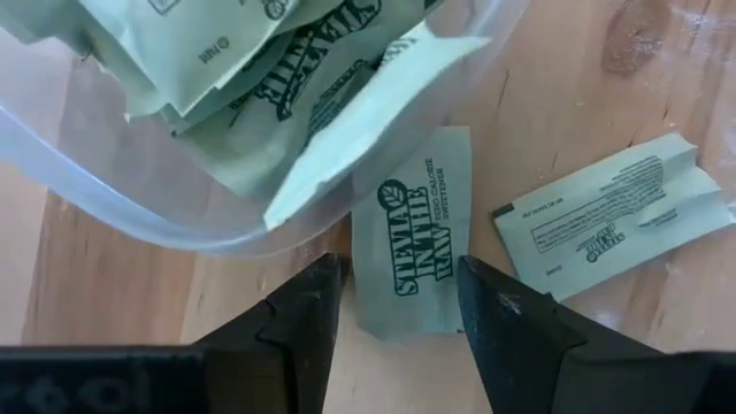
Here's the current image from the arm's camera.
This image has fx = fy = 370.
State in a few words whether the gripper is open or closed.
It is open.
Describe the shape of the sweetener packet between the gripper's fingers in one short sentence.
It is a flat rectangle.
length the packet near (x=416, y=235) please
5.2 cm
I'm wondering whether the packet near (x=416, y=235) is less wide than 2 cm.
no
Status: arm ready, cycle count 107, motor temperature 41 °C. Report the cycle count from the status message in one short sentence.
The cycle count is 107.
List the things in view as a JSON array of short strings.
["stevia packets", "translucent plastic container", "wooden surface", "black gripper fingers"]
